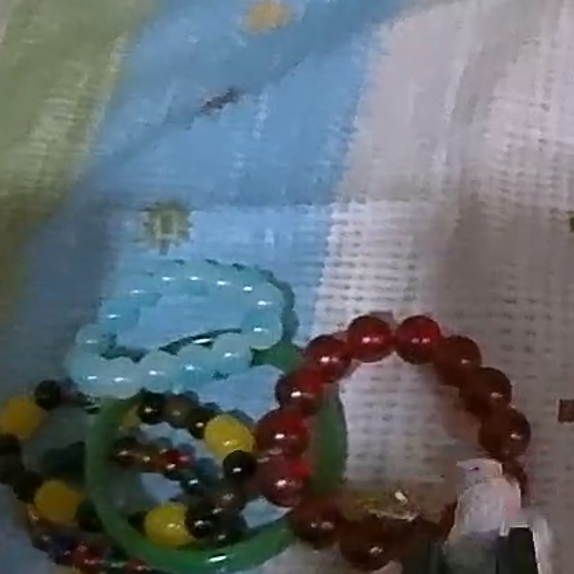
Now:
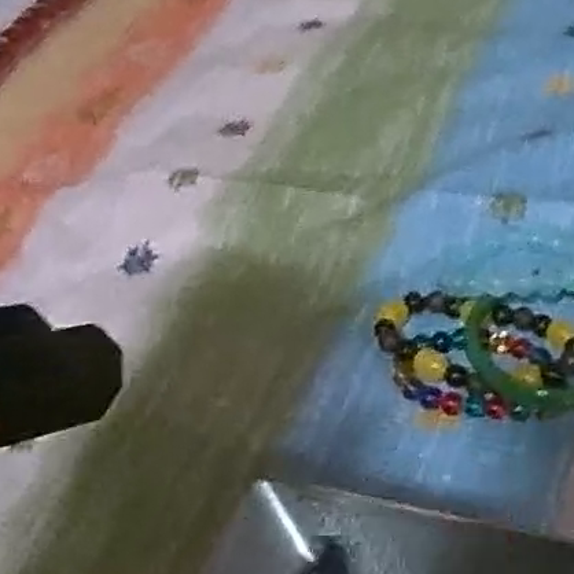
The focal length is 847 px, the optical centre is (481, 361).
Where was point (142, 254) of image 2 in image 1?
out of view
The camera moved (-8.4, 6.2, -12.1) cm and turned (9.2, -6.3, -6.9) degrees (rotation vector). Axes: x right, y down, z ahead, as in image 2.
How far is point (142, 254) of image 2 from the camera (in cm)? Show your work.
In image 1: out of view, so can't triangulate
Depth ≈ 41.8 cm
